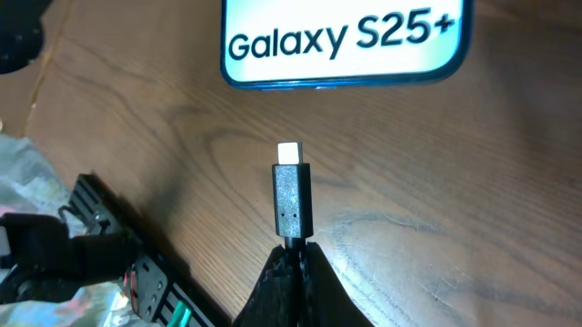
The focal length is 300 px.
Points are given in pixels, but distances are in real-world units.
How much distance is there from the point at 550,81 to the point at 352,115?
0.15 meters

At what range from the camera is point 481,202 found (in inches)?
9.07

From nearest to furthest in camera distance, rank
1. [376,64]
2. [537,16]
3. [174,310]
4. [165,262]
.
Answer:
[376,64] < [537,16] < [174,310] < [165,262]

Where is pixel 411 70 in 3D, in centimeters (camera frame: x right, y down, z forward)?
(2.9, -2.1, 6.8)

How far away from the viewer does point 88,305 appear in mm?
351

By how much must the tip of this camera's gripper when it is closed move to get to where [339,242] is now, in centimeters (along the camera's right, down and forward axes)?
(4.9, 4.2, 18.8)

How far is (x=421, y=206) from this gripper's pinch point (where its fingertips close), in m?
0.19

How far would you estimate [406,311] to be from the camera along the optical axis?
0.804 ft

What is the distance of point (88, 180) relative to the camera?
1.652ft

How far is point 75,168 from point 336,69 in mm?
636

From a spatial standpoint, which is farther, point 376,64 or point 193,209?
point 193,209

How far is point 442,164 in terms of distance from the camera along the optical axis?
248mm

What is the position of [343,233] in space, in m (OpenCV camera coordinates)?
(0.052, 0.069, 0.281)

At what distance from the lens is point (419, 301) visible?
9.52 inches

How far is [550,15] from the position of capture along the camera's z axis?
225 mm

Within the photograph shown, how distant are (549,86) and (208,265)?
1.226 feet

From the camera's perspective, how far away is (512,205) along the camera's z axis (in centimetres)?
22.0

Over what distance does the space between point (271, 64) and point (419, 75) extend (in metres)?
0.04

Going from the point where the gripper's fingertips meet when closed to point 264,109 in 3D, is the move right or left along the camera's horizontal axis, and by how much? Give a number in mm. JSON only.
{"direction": "left", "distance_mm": 28}

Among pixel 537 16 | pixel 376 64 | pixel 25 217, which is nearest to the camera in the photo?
pixel 376 64

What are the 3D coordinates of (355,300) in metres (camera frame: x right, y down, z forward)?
(0.061, 0.126, 0.267)

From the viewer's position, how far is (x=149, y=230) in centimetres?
42.5

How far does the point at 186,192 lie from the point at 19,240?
17.2 centimetres

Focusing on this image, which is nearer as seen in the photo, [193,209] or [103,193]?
[193,209]

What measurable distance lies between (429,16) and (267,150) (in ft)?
0.91

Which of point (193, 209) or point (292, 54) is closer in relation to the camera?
point (292, 54)

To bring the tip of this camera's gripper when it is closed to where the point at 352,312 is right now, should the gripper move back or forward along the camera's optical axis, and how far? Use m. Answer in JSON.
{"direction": "back", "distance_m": 0.038}
